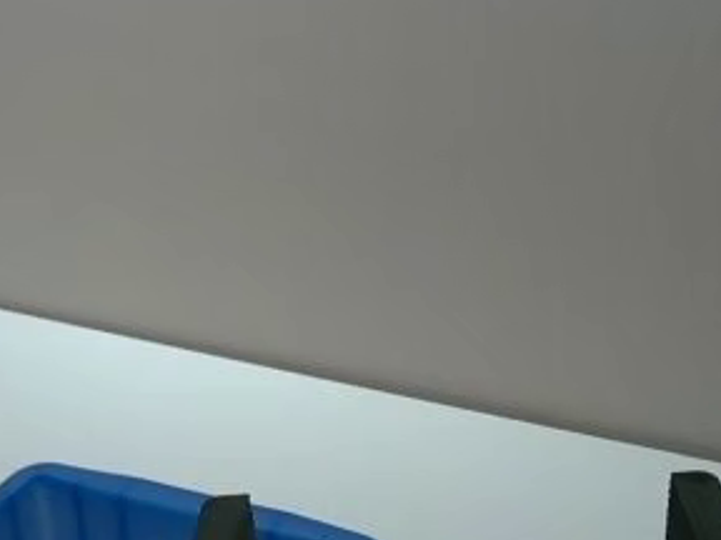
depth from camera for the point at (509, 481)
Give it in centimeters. 57.3 centimeters
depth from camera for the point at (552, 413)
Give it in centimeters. 62.8 centimeters
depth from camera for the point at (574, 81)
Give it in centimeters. 54.5 centimeters
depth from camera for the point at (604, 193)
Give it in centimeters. 56.2 centimeters
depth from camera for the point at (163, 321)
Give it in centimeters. 74.0 centimeters
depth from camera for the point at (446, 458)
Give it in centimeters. 59.6 centimeters
